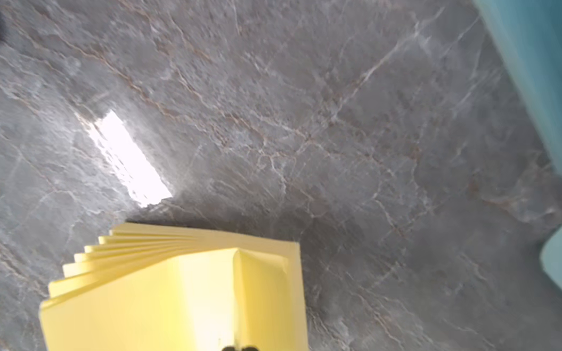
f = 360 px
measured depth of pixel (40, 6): 5 in
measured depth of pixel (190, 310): 5 in
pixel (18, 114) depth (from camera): 5 in
